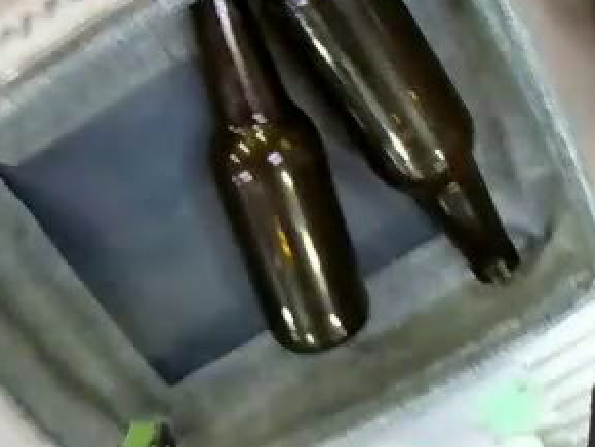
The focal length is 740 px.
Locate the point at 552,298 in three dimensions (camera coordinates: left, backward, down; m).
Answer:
(-0.126, -0.352, 0.037)

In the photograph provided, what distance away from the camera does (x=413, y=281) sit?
40.8 centimetres

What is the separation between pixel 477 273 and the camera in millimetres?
387

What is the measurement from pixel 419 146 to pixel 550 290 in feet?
0.339

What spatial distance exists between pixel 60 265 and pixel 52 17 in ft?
0.473

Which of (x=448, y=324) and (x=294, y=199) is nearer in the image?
(x=294, y=199)

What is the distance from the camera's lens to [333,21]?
0.977 ft

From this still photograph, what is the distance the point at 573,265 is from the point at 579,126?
8.4cm

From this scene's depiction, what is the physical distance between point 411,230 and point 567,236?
8.4 cm

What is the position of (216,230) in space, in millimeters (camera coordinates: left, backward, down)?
(43, -391, 4)

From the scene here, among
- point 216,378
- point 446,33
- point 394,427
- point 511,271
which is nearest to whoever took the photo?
point 446,33

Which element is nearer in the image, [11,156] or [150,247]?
[11,156]

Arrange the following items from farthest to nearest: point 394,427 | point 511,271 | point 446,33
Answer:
1. point 394,427
2. point 511,271
3. point 446,33

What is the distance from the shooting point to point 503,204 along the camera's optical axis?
1.258ft

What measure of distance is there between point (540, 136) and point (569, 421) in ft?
1.293

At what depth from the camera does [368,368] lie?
0.394 meters

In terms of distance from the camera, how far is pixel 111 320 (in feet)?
1.328

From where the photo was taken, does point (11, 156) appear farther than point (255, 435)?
No

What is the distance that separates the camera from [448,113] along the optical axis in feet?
1.058

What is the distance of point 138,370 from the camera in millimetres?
415

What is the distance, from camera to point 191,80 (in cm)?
35.5

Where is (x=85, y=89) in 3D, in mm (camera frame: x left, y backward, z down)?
(103, -348, -65)

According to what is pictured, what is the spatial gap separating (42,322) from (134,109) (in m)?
0.126
